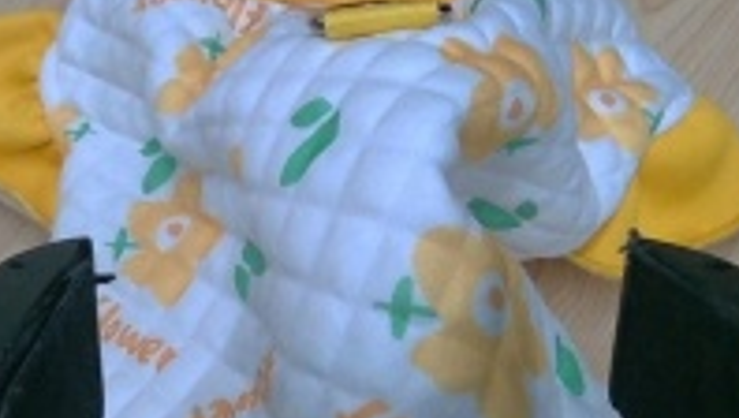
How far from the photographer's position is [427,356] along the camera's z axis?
0.356 feet

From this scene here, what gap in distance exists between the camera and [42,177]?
0.650 feet

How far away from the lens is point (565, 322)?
20.8 cm

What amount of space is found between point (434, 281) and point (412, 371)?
1.7cm

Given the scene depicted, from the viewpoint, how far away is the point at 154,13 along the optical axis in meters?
0.18

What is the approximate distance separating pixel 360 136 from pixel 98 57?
11.2cm

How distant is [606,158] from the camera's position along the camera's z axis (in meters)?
0.19

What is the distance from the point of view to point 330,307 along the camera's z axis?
112mm

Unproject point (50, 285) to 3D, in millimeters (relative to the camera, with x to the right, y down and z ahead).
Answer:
(-35, 8, 85)

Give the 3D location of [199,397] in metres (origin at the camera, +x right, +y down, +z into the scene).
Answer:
(-0.029, 0.032, 0.135)

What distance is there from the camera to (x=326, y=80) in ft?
0.38

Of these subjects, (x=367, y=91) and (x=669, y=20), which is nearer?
(x=367, y=91)

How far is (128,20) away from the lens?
7.24 inches

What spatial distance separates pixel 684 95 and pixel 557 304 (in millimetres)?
59

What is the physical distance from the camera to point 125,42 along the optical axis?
186 mm

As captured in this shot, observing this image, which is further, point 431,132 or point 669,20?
point 669,20

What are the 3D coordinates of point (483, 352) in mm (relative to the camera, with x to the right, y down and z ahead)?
(15, 19, 109)

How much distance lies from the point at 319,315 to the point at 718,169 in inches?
5.26

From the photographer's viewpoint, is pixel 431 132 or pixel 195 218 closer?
pixel 431 132

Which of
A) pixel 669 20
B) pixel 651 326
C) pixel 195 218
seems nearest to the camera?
pixel 651 326

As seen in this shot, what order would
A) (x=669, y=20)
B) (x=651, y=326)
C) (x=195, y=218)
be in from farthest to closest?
(x=669, y=20) → (x=195, y=218) → (x=651, y=326)

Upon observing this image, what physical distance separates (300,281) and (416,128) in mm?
23

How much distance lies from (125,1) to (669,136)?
0.434ft
